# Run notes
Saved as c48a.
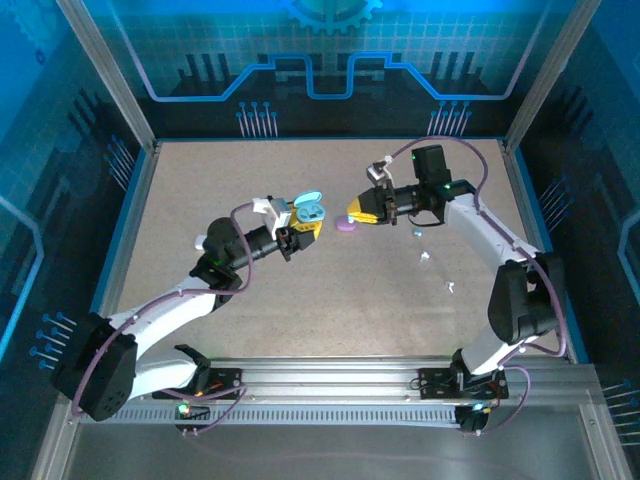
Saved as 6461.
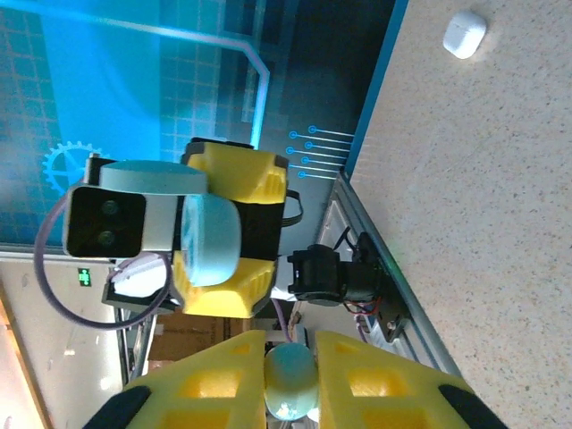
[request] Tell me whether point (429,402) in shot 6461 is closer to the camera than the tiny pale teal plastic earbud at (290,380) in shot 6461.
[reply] Yes.
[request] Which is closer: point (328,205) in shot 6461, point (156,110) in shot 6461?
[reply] point (156,110) in shot 6461
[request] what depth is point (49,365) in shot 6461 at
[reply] Looks like 154.4 inches.
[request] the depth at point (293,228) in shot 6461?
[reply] Approximately 35.3 inches.
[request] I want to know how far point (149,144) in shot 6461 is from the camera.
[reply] Roughly 28.8 inches.
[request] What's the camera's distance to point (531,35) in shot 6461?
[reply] I'd estimate 13.2 inches.
